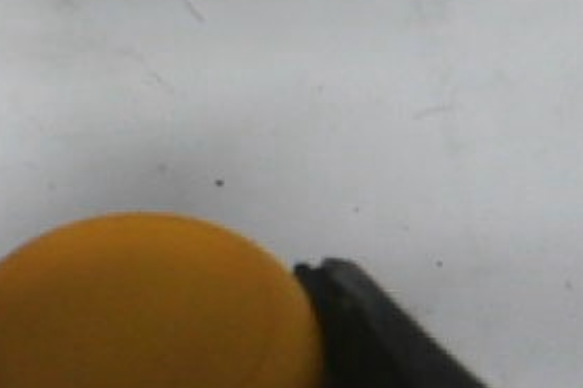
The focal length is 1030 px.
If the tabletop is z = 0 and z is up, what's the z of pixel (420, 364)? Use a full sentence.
Measured up from the tabletop, pixel (420, 364) is at 149 millimetres.
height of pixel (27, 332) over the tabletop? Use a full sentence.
Relative to the tabletop, the height of pixel (27, 332) is 141 millimetres.
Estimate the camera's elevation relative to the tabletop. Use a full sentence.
The camera is 241 millimetres above the tabletop.
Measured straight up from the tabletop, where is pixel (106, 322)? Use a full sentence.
Measured up from the tabletop, pixel (106, 322) is at 141 millimetres.
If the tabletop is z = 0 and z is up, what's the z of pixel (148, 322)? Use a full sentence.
Measured up from the tabletop, pixel (148, 322) is at 141 millimetres.
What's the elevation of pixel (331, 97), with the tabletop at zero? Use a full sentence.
Pixel (331, 97) is 0 millimetres above the tabletop.
